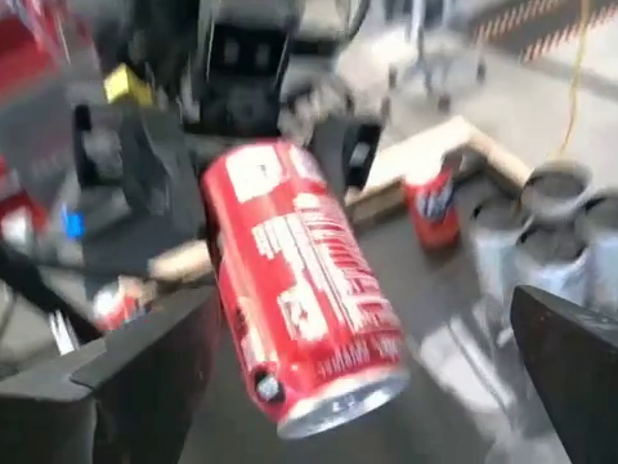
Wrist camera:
Measured from the camera, the closer of the point at <458, 276> and the point at <191, 325> is the point at <191, 325>.
From the lens, the point at <446, 295> is about 55.1 cm away.
The image puts the point at <592, 284> at a depth of 37.8 cm.
Of the point at <506, 52> and the point at <107, 236>, the one in front from the camera's view is the point at <107, 236>.
The distance separating the point at <596, 27> and the point at <592, 284> is roughly 298.1 cm.
